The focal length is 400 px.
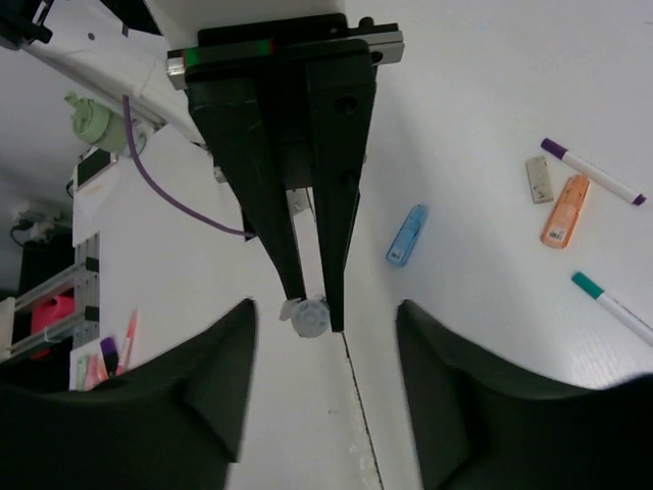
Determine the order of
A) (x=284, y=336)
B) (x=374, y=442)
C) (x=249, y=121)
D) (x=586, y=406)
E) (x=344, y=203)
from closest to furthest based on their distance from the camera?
1. (x=586, y=406)
2. (x=249, y=121)
3. (x=344, y=203)
4. (x=374, y=442)
5. (x=284, y=336)

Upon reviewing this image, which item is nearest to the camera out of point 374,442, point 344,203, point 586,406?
point 586,406

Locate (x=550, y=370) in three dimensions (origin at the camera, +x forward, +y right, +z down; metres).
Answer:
(0.410, 0.223, 0.124)

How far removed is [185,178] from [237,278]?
10.16 inches

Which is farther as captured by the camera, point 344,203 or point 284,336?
point 284,336

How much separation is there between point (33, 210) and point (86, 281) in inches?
21.30

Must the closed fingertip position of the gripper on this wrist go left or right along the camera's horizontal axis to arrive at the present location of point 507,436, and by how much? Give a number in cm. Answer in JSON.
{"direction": "right", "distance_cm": 2.8}

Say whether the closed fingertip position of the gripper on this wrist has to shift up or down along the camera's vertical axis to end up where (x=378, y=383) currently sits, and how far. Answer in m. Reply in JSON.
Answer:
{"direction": "down", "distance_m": 0.142}

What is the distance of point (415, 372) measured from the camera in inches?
4.62

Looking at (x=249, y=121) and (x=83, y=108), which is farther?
(x=83, y=108)

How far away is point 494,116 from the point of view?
508 mm

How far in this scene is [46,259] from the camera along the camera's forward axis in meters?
1.222

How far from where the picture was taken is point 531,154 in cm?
47.4

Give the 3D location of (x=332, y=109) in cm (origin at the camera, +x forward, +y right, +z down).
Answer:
(13.3, -0.1, -4.7)

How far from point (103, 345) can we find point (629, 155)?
0.861 meters

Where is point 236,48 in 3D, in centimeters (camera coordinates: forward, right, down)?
(12.6, -3.1, -6.4)

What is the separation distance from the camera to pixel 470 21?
0.560 m

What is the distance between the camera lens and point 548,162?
461 millimetres

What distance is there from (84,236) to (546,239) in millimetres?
911

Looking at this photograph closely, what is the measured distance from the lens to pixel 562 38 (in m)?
0.492

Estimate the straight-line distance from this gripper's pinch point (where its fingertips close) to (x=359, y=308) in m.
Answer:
0.387

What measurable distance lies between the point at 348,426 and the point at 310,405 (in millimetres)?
59

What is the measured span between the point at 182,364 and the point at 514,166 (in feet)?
1.583

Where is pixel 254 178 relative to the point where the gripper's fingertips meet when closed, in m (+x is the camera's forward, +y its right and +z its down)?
(0.001, -0.027, -0.048)

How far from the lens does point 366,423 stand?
487mm

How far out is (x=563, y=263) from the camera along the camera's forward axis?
1.405 ft

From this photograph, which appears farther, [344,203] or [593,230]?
[593,230]
